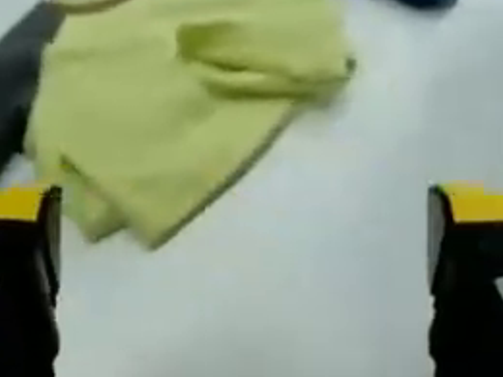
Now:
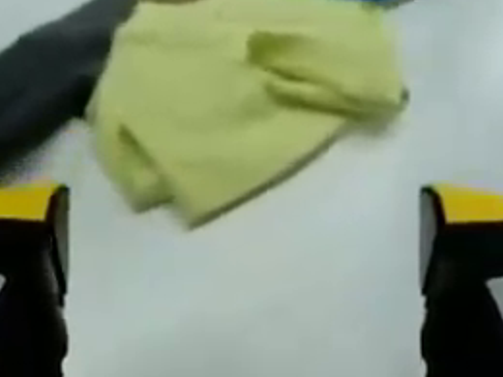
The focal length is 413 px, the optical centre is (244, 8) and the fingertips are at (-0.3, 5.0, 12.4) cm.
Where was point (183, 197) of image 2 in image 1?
[137, 218]
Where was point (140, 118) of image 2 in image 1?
[79, 143]
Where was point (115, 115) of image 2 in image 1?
[53, 144]
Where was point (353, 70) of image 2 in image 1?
[296, 49]
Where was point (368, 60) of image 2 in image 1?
[311, 35]
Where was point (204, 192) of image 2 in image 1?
[158, 208]
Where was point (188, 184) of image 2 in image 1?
[141, 203]
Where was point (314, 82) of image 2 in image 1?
[257, 68]
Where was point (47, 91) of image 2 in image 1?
out of view
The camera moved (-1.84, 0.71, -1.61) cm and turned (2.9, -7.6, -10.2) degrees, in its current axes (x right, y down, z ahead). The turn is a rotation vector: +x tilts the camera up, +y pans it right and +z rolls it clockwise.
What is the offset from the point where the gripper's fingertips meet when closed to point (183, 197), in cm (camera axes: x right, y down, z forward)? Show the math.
Match in image 1: (137, 218)
Lens distortion: too large to triangulate
Estimated depth ≈ 22.5 cm
Right of the camera ≈ -3.7 cm
Down from the camera ≈ 11.2 cm
From the fingertips = (right, down, depth) - fingertips = (-3.7, 11.2, 22.5) - (-0.3, 5.0, 12.4) = (-3.4, 6.2, 10.1) cm
Would closing now pinch that exact spot? no
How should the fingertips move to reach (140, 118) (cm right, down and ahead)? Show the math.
Match in image 1: (79, 143)
Lens distortion: too large to triangulate
Estimated depth ≈ 27.9 cm
Right of the camera ≈ -7.4 cm
Down from the camera ≈ 7.9 cm
From the fingertips = (right, down, depth) - fingertips = (-7.4, 7.9, 27.9) - (-0.3, 5.0, 12.4) = (-7.1, 2.9, 15.5) cm
Would closing now pinch that exact spot? no
